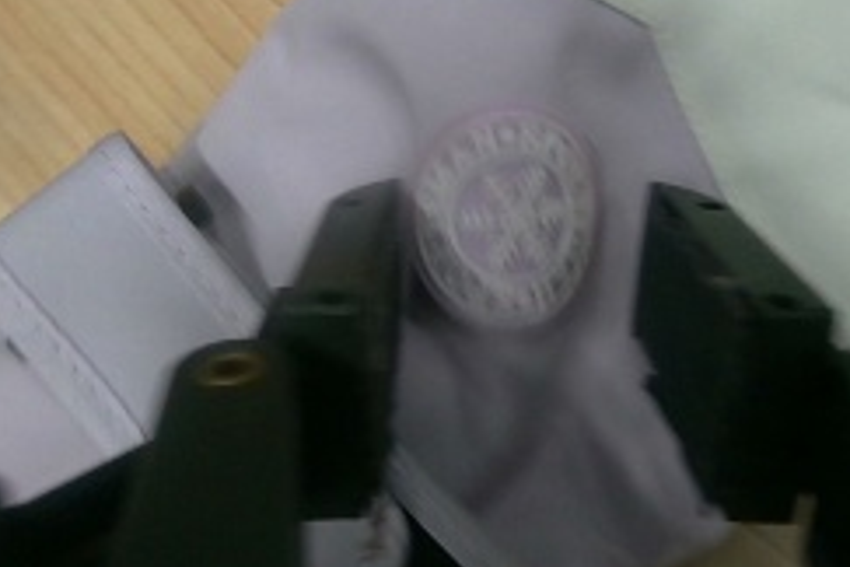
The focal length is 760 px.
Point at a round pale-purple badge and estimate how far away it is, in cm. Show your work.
Pixel: (505, 180)
Endpoints: (505, 113), (505, 327)
Size in the image = 327 - 113 = 214 px
True size ≈ 2.8 cm
Depth = focal length × true size / size in the image = 760 × 2.8 / 214 = 9.9 cm
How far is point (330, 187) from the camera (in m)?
0.094
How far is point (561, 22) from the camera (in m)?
0.106
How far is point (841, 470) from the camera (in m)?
0.064
